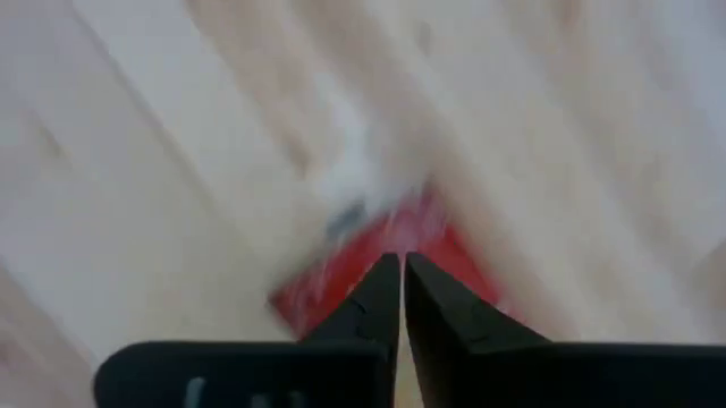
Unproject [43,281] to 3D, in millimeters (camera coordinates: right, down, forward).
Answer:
(-143, 34, 162)

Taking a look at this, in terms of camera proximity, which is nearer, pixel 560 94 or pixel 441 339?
pixel 441 339

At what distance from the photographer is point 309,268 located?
17.9 centimetres

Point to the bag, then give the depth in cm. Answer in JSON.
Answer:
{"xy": [339, 282], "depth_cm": 18.0}

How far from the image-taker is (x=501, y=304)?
0.188m

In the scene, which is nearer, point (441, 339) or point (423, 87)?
point (441, 339)

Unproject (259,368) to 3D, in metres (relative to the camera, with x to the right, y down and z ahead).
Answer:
(-0.010, 0.015, 0.034)

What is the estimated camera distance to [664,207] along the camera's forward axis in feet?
0.661

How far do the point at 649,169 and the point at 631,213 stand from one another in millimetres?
28

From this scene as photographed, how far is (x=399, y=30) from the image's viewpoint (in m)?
0.194

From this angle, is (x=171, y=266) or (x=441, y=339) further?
(x=171, y=266)

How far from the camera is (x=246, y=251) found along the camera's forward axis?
17.6cm

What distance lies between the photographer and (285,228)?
0.180 m

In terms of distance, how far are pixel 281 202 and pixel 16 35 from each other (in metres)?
0.146

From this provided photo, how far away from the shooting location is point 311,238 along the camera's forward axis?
0.180 m

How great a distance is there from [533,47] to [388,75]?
8.6 centimetres

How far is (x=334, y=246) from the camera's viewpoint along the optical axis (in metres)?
0.181

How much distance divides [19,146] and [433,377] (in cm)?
20.5
